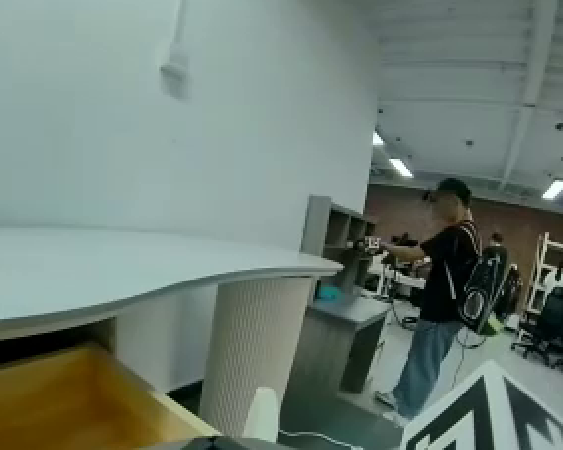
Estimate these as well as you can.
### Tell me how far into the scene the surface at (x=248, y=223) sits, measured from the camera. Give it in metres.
Maybe 1.319 metres.

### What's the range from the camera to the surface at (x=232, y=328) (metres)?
Looks like 0.808 metres.

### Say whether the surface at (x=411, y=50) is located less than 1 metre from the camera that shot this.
no

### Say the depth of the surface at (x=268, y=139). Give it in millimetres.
Depth: 1374 millimetres.

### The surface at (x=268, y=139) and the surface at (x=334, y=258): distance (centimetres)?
That's roughly 88.0 centimetres.

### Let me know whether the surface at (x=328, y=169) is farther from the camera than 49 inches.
yes

